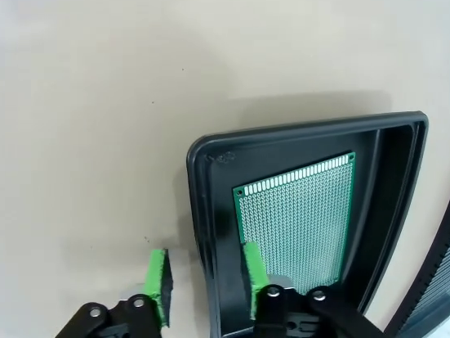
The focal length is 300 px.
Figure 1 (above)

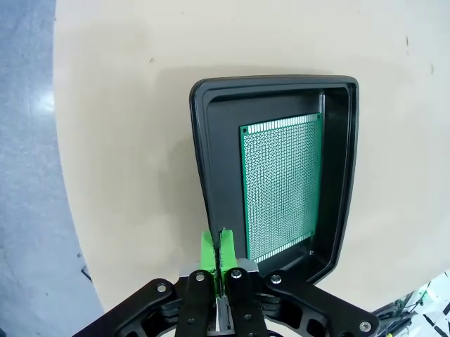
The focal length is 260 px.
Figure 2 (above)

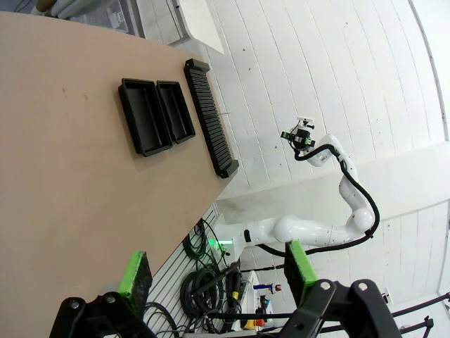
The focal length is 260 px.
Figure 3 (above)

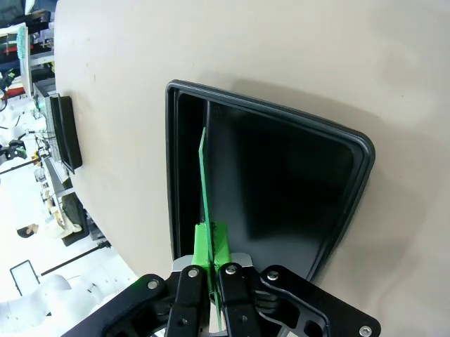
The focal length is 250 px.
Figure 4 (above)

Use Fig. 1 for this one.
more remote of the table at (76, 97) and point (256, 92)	Point (256, 92)
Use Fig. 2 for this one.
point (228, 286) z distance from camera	0.096 m
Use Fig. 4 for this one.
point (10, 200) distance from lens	1.726 m
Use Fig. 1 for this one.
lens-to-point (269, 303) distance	0.098 m
